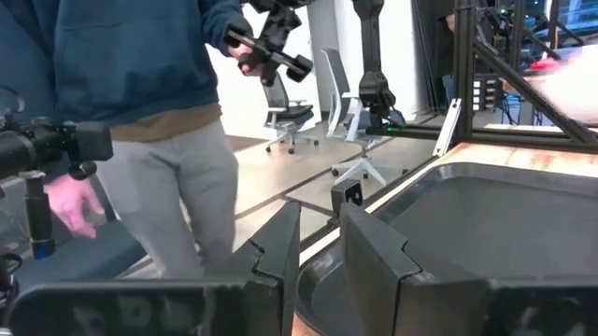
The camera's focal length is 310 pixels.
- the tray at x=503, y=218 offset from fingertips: right 269 millimetres / down 153 millimetres / forward 264 millimetres
